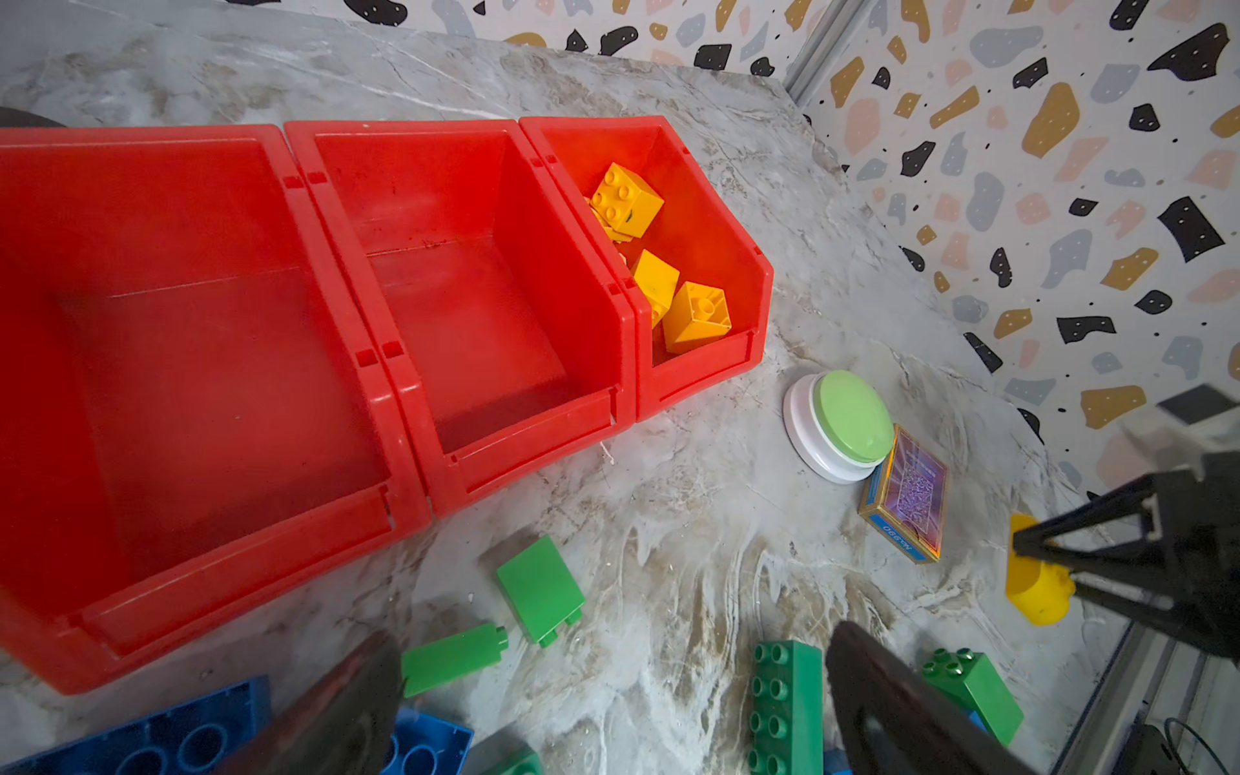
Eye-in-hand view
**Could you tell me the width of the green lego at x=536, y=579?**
3.1 centimeters

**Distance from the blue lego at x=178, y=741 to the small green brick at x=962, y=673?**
39.4 centimeters

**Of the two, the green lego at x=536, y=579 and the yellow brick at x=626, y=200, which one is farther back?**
the yellow brick

